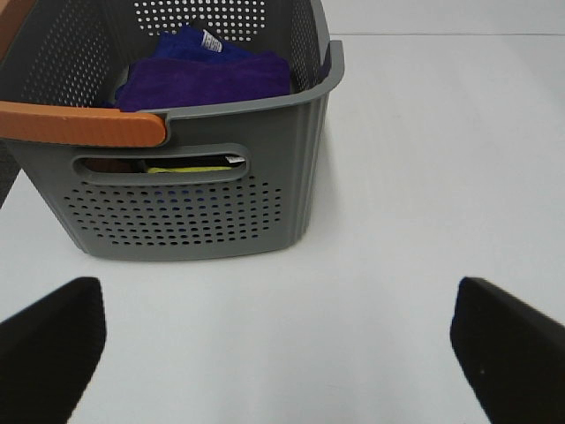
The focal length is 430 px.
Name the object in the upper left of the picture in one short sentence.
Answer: It is a grey plastic laundry basket with cloth items inside.
Say the depth of the spot at pixel (86, 317). Give it in cm. A rough figure will do. Tell me briefly.
Answer: About 11 cm.
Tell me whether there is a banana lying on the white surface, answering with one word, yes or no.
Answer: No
For the grey perforated basket at (195, 189) and the purple folded towel at (207, 79), whose distance to the camera is larger? Tell me briefly.
Answer: The purple folded towel is the more distant one.
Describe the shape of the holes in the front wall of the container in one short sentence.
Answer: The holes are small and rounded.
